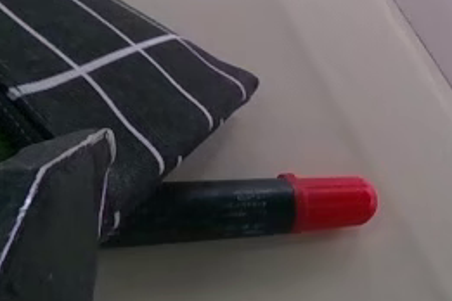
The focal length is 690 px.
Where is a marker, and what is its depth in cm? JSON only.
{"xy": [241, 208], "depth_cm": 19.7}
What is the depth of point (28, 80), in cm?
14.6
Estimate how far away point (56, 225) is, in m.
0.077
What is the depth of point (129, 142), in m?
0.161
